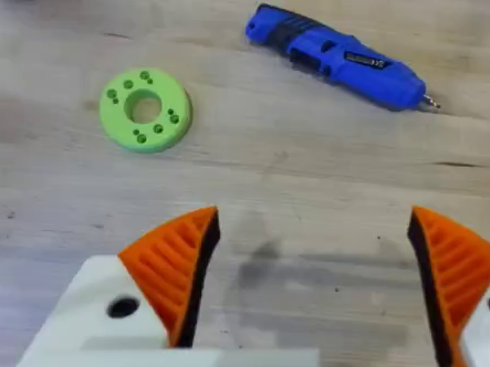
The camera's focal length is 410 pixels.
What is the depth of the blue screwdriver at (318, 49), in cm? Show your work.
Physical size ≈ 23.7 cm
Endpoints: (250, 18), (438, 104)
Apparent size = sqrt((438 - 250)^2 + (104 - 18)^2) = 207 px
Depth = focal length * physical size / apparent size = 410 * 23.7 / 207 = 46.9 cm
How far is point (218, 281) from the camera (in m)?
0.420
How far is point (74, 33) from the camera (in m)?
0.452
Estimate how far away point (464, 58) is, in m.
0.497
